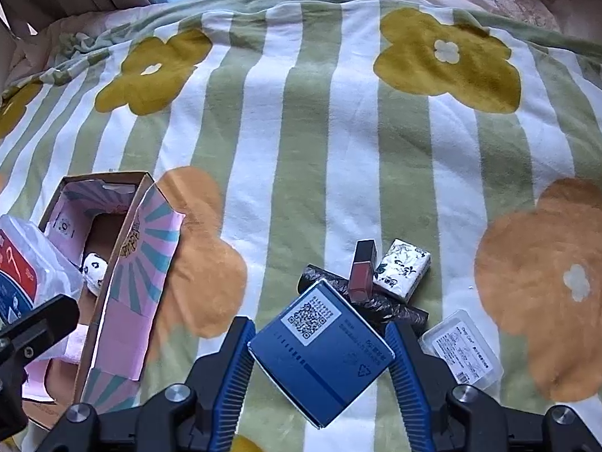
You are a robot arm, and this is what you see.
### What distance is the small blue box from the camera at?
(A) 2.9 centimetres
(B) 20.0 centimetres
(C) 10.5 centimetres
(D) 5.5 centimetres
C

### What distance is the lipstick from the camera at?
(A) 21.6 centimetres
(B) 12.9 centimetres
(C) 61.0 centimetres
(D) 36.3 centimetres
D

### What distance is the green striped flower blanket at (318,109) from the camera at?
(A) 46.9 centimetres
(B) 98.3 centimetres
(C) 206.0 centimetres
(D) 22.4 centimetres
A

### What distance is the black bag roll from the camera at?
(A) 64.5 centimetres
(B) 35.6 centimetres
B

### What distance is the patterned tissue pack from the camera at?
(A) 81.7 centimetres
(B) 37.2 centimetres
B

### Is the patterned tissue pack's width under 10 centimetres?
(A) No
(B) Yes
B

